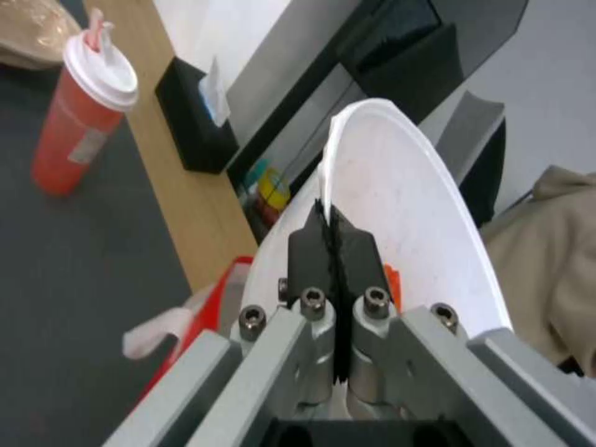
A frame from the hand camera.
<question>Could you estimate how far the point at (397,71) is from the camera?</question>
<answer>92.4 centimeters</answer>
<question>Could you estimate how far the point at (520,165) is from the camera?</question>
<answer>214.0 centimeters</answer>
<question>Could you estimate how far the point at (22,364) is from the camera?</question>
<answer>35.9 centimeters</answer>
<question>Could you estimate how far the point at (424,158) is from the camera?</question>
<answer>21.4 centimeters</answer>
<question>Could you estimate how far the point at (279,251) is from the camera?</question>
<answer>16.7 centimeters</answer>
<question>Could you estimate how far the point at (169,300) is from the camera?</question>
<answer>53.5 centimeters</answer>
